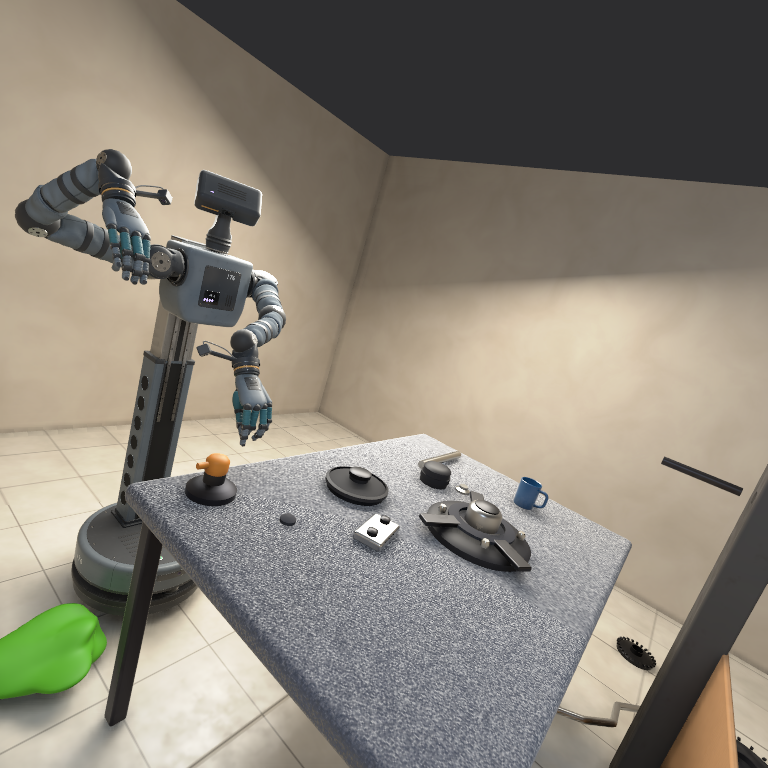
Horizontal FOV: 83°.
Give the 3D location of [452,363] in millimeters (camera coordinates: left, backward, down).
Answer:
(-522, -3325, -156)

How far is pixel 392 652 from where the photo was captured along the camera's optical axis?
0.773m

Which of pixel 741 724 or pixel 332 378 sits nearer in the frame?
pixel 741 724

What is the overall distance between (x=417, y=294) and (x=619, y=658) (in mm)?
2623

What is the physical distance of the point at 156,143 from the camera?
235.9cm

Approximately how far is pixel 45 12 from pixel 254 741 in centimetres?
289.1

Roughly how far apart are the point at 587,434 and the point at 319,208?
250.1 centimetres

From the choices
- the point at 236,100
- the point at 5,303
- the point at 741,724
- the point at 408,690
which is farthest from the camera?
the point at 236,100

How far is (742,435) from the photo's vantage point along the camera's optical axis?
2.310m

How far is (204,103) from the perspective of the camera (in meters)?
2.467

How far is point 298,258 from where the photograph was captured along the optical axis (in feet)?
10.993

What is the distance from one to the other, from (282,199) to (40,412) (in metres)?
1.984

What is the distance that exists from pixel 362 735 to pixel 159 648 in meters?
1.113

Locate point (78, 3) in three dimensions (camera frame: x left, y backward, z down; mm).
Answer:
(1357, -1937, -1691)

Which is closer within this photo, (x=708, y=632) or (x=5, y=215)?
(x=708, y=632)

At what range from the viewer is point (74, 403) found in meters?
2.514

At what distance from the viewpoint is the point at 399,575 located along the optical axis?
3.242 feet

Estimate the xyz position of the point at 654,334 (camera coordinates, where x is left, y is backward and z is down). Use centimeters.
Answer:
(-158.0, -254.7, -28.9)

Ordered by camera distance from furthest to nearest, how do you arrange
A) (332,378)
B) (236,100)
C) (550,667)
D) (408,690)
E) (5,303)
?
(332,378) > (236,100) > (5,303) > (550,667) > (408,690)

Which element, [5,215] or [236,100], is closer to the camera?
[5,215]

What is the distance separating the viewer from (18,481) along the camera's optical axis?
1975 millimetres

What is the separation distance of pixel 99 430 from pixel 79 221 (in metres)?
1.981

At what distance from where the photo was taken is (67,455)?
7.481 ft
